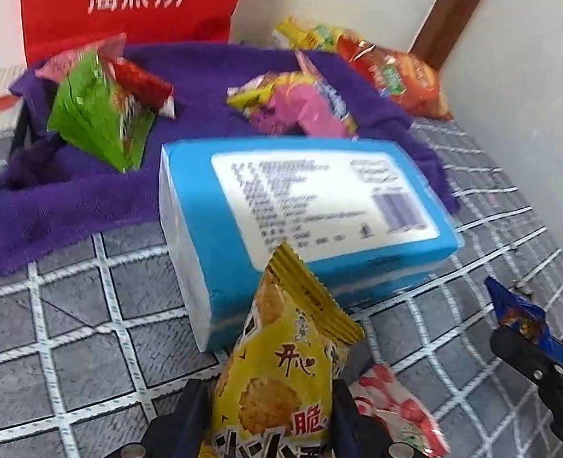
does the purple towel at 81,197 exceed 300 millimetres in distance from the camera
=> No
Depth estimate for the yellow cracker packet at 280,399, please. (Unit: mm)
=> About 87 millimetres
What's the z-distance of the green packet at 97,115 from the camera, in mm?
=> About 186 millimetres
